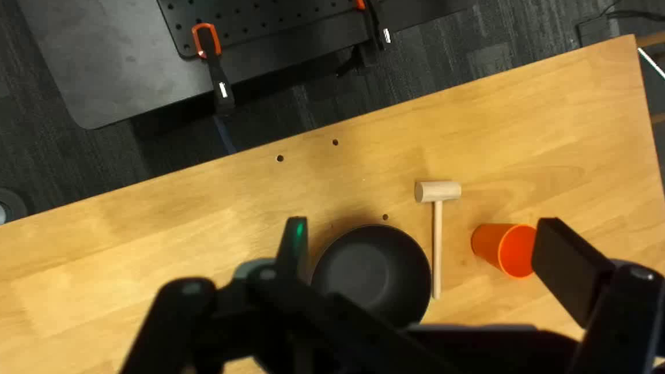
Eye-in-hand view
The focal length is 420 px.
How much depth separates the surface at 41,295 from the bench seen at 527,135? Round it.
6in
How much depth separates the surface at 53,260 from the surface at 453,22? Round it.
40in
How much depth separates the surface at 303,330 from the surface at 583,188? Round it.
25in
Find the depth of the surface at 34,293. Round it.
21in
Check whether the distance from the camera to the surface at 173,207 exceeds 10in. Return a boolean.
true
